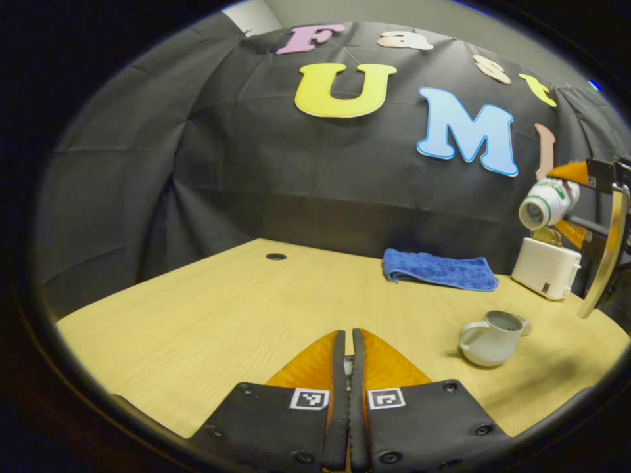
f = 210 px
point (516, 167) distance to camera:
43.8 cm
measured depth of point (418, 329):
28.1 cm
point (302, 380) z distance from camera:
6.5 cm
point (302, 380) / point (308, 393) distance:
1.5 cm
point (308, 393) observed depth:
5.1 cm
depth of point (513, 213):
47.8 cm
